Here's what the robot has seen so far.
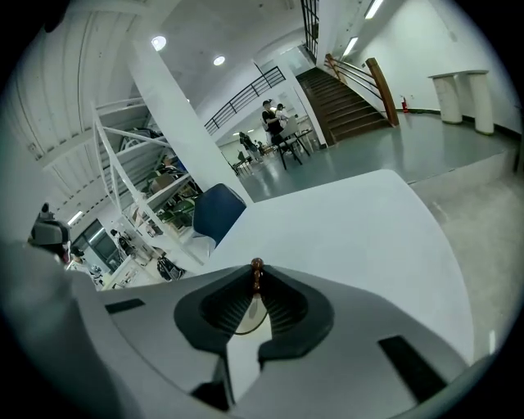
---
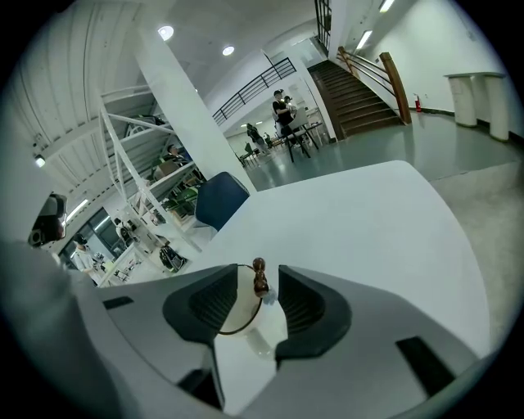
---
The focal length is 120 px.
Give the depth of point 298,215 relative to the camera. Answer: About 0.3m.
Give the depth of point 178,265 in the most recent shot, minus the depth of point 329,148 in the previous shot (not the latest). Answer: -0.4m.
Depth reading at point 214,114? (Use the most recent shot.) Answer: About 5.4m.
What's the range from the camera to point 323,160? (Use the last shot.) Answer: About 1.6m.
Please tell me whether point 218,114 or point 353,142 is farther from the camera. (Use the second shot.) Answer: Point 218,114.
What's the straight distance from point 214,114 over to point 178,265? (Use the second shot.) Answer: About 7.1m.
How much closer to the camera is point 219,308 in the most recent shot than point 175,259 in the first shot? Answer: 1.7m.
